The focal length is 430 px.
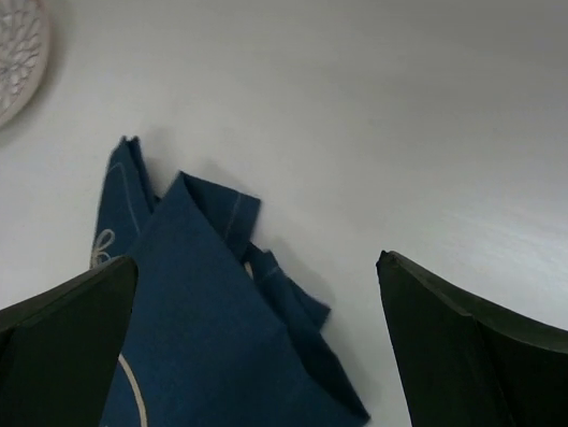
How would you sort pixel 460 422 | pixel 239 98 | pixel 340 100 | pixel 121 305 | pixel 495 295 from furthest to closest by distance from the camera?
pixel 239 98 > pixel 340 100 > pixel 495 295 > pixel 121 305 > pixel 460 422

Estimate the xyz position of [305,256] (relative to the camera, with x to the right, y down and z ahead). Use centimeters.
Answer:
(1.6, 3.2, 31.8)

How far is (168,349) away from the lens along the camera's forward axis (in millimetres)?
311

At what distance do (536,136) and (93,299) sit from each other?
284 mm

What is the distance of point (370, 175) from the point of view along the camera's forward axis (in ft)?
1.036

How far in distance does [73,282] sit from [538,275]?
0.854ft

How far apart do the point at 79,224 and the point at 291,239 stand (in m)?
0.229

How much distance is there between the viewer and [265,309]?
0.289 metres

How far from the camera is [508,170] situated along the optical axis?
282mm

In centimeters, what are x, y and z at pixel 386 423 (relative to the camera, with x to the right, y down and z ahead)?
(6.6, 13.5, 27.5)

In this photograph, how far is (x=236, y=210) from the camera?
0.342m

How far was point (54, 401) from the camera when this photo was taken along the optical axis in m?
0.093

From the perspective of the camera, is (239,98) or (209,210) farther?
(239,98)

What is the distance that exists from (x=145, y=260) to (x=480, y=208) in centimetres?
24.8

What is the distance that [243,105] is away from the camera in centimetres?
37.4

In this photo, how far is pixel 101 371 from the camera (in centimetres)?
11.8

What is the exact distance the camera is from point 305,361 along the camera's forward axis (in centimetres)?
28.6

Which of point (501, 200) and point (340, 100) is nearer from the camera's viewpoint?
point (501, 200)

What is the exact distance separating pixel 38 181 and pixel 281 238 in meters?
0.302

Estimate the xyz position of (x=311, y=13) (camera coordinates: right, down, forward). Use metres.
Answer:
(0.024, -0.175, 0.369)

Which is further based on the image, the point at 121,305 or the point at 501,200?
the point at 501,200

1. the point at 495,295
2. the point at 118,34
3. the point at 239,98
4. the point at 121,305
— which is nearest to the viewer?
the point at 121,305

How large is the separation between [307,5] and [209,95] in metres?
0.118
